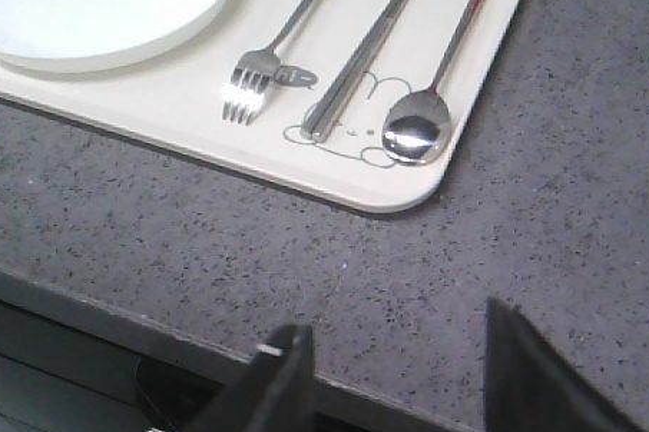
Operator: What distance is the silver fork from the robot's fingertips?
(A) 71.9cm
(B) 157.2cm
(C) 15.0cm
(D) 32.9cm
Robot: D
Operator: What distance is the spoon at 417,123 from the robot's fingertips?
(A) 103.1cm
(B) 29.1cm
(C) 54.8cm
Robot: B
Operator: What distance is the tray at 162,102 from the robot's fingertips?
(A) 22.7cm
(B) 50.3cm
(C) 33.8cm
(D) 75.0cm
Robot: C
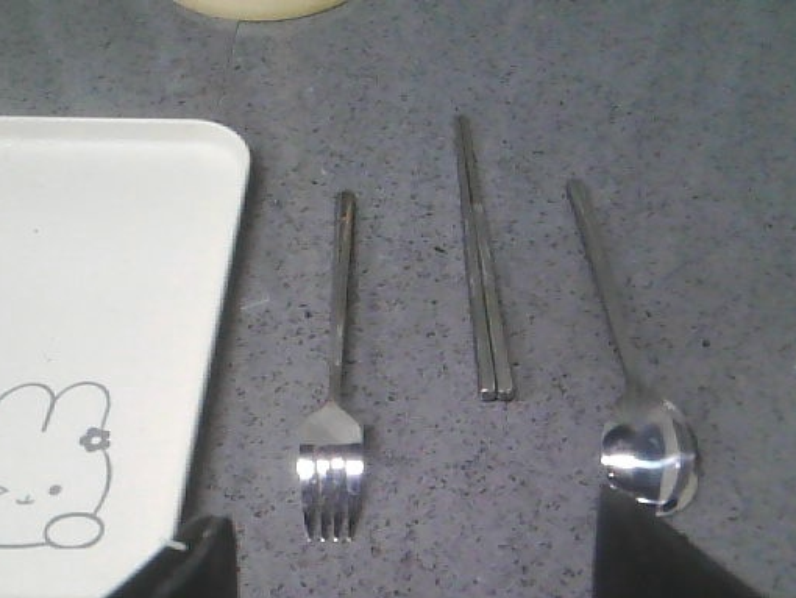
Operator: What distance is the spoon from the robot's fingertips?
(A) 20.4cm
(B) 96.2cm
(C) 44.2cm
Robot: A
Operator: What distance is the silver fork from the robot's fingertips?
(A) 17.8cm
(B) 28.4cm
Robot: A
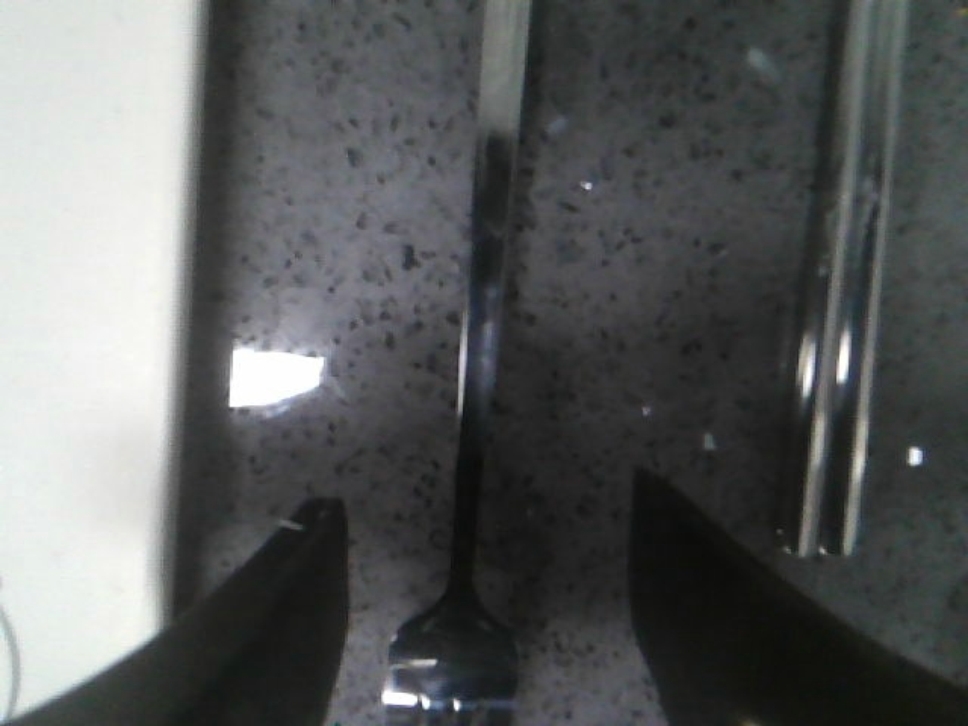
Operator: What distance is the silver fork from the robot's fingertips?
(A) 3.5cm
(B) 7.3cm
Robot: A
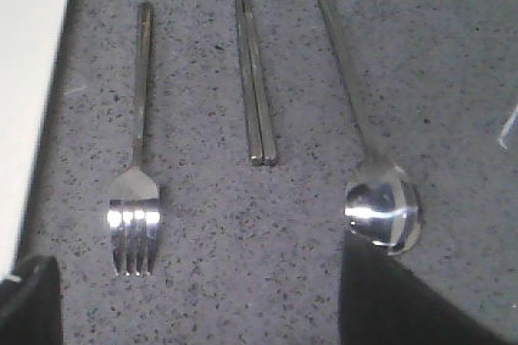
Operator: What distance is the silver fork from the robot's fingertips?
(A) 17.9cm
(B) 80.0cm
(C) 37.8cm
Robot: A
